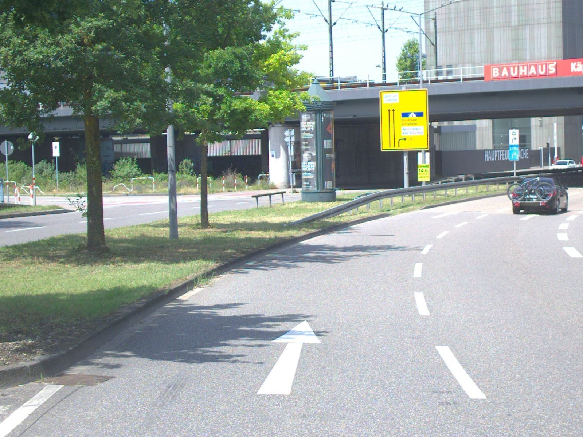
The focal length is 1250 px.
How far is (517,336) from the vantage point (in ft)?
44.1

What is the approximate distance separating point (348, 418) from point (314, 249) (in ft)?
64.0

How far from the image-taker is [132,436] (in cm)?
787

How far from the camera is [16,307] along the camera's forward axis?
1501 centimetres

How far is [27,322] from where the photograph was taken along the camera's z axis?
13.1m

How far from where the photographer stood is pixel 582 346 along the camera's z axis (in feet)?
41.8

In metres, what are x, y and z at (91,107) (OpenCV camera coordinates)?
(-3.54, -1.94, 22.09)

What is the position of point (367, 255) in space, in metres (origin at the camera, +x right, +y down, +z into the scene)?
(1.61, 0.79, 26.34)

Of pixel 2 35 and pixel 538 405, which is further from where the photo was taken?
pixel 2 35

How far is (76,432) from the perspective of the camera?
8003 millimetres

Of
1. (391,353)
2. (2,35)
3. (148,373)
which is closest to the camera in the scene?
(148,373)

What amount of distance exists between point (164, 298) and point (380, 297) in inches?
139

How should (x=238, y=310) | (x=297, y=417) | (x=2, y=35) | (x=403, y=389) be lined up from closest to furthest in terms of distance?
(x=297, y=417) → (x=403, y=389) → (x=238, y=310) → (x=2, y=35)

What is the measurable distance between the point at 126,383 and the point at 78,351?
39.1 inches

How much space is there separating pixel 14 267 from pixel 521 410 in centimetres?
1366

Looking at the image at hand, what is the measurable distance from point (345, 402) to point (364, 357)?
2.34 m

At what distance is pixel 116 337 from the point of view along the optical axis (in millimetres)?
12338

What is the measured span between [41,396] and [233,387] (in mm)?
1536

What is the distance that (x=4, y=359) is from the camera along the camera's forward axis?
994 centimetres

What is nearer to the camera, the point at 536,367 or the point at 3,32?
the point at 536,367

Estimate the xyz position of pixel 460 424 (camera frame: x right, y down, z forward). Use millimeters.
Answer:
(1135, 1379, 8408)

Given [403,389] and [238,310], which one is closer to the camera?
[403,389]

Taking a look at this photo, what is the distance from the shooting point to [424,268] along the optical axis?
23.0 m
